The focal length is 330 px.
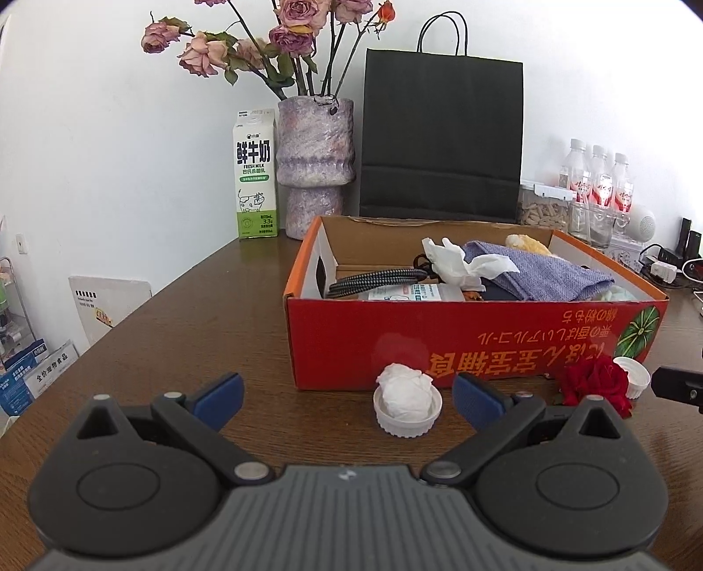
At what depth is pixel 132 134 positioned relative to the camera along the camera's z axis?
60.8 centimetres

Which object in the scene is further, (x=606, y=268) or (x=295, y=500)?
(x=606, y=268)

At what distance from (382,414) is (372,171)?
0.402m

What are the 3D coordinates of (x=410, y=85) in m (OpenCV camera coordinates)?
(0.095, -0.323, 0.426)

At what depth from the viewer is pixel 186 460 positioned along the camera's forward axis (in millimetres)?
57

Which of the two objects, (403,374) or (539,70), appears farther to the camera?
(539,70)

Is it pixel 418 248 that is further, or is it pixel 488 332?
pixel 418 248

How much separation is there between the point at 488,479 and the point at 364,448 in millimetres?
131

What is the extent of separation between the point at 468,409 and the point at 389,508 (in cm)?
7.7

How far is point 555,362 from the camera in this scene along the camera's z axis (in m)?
0.207

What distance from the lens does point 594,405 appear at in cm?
7.3

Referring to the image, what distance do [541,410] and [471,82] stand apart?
1.654 feet

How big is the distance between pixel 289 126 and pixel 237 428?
0.447 metres

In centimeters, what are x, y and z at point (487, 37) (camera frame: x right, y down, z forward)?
(26.3, -48.9, 43.7)

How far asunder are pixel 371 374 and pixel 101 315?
104.9 centimetres

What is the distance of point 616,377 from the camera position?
16.1cm

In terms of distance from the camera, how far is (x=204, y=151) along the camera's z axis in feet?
2.010

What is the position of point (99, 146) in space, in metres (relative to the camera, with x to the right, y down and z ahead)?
(-0.673, -0.401, 0.627)

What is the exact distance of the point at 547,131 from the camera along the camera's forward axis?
0.497m

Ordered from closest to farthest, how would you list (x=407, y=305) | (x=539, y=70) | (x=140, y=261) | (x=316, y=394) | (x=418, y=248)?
(x=407, y=305)
(x=316, y=394)
(x=418, y=248)
(x=539, y=70)
(x=140, y=261)

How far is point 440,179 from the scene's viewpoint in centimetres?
47.4

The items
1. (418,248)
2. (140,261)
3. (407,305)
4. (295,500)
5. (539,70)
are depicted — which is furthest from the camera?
(140,261)

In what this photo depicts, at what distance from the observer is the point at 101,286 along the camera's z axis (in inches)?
31.64
